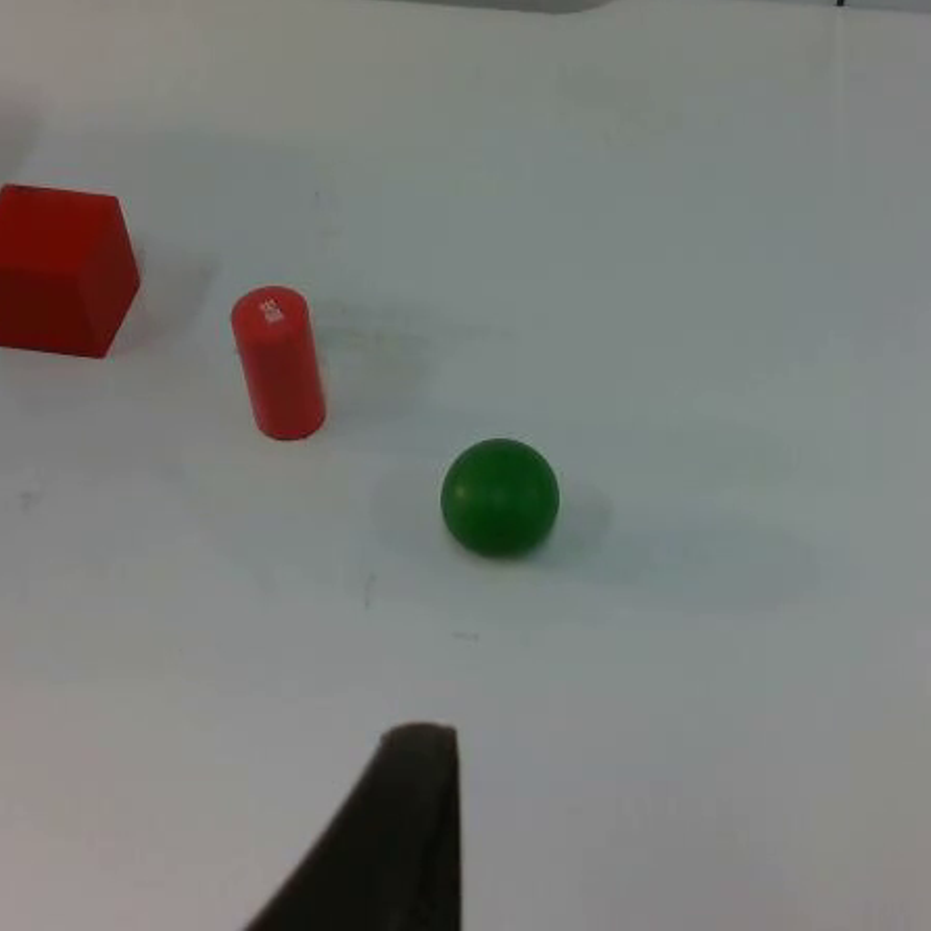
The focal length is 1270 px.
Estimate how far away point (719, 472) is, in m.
0.501
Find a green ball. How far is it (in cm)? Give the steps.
Pixel: (499, 491)
Endpoints: (441, 497), (558, 497)
Apparent size = 558 - 441 = 117 px
Real size ≈ 4.2 cm
Depth = focal length × real size / apparent size = 1270 × 4.2 / 117 = 45.6 cm
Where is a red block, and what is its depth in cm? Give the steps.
Pixel: (49, 272)
Endpoints: (39, 348), (58, 191)
Apparent size = √((58 - 39)² + (348 - 191)²) = 158 px
Real size ≈ 6.6 cm
Depth = focal length × real size / apparent size = 1270 × 6.6 / 158 = 53.1 cm
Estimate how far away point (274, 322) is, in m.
0.469
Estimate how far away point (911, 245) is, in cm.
59.1
